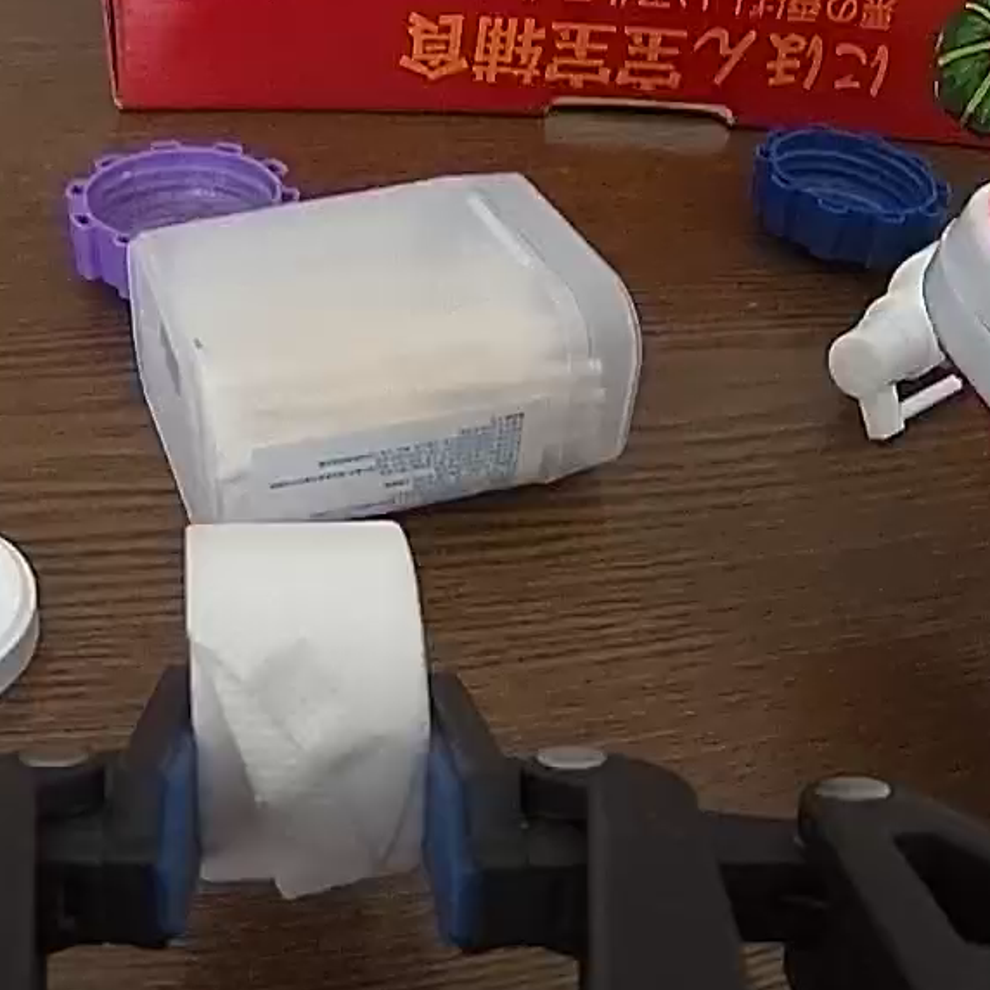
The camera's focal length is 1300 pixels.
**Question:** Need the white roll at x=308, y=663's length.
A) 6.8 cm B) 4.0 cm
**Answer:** B) 4.0 cm

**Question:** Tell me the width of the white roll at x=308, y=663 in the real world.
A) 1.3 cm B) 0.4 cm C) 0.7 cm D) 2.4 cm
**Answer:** D) 2.4 cm

